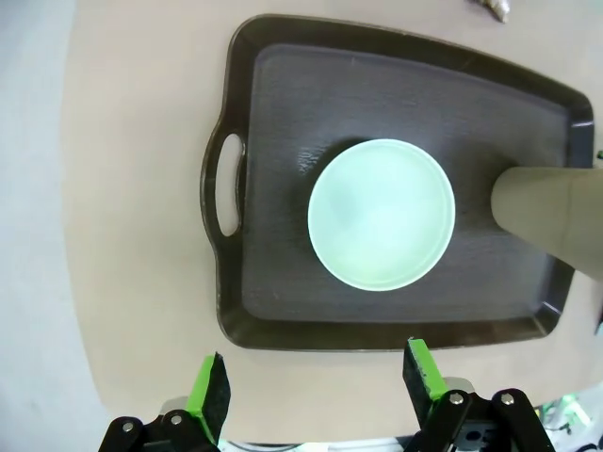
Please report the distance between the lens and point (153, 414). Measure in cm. 33.8 centimeters
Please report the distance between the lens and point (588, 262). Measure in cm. 18.4 centimeters
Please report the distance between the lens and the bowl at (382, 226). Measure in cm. 29.7 centimeters
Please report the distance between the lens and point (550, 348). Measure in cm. 42.4 centimeters
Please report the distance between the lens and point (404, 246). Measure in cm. 29.8 centimeters
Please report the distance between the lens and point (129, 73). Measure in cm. 25.2 centimeters
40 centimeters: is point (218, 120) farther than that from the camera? No
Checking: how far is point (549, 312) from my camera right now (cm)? 36.4 centimeters
